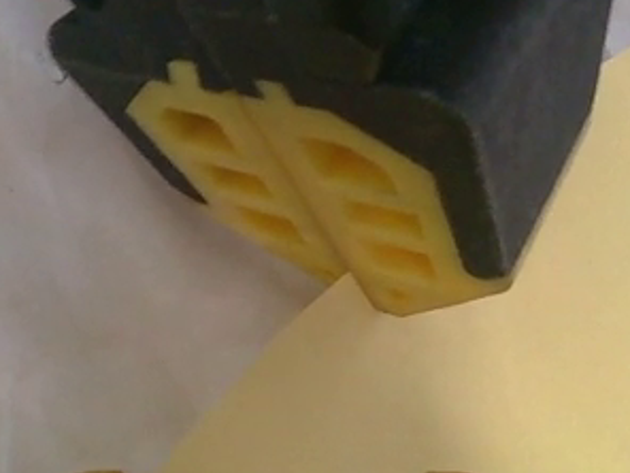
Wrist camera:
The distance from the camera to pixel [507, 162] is 8.3 centimetres.
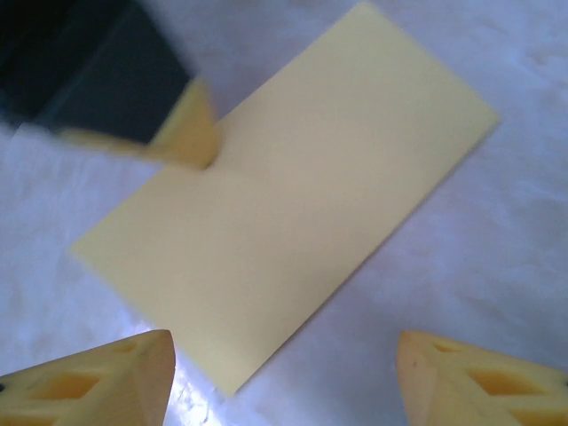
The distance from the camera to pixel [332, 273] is 17.2 centimetres.
